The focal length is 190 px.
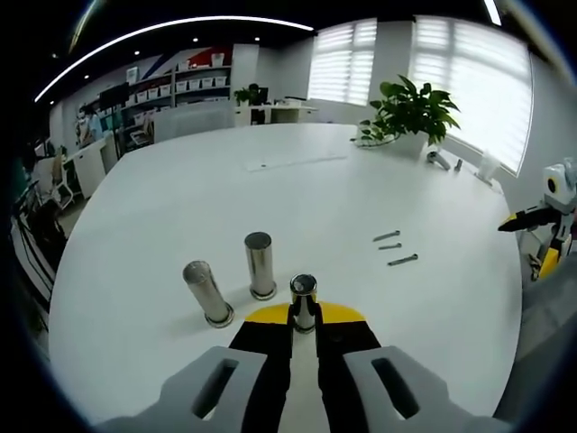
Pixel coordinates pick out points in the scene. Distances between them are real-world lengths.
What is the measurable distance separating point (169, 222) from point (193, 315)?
16.0 centimetres

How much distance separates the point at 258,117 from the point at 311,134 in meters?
3.378

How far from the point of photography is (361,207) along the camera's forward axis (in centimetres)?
31.1

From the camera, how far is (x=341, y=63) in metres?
2.587

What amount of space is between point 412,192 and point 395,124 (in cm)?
42.4

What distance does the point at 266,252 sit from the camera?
13.3 centimetres

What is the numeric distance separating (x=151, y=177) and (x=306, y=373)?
0.494 m

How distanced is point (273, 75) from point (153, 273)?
19.182 ft

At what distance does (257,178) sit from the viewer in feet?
1.195

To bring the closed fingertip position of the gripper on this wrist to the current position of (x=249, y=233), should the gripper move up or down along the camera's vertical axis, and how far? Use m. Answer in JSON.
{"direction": "up", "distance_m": 0.043}

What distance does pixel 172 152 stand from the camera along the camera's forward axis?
0.507m

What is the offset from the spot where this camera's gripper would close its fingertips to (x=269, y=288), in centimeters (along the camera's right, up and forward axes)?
(-3.2, -0.2, 4.6)

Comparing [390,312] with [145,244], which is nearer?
[390,312]

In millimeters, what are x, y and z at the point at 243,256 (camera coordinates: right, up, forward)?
(-63, -40, 203)

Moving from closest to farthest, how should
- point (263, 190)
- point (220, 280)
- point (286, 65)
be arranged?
1. point (220, 280)
2. point (263, 190)
3. point (286, 65)

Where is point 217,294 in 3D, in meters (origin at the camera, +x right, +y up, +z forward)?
(-0.060, -0.053, 0.122)

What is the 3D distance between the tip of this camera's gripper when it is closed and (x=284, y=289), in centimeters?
6.3

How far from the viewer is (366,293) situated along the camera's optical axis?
0.177 metres

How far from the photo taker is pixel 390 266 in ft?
0.681

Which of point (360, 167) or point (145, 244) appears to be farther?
point (360, 167)

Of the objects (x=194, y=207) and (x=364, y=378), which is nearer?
(x=364, y=378)

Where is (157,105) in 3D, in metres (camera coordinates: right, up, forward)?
(-3.518, 2.827, 3.028)

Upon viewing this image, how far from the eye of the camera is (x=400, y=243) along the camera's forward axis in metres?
0.244

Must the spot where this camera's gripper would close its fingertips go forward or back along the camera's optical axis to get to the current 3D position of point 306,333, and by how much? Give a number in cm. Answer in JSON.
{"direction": "forward", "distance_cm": 2.4}

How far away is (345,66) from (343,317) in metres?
3.820

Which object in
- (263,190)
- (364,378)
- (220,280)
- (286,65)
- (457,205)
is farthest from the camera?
(286,65)

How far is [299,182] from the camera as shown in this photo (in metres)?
0.364
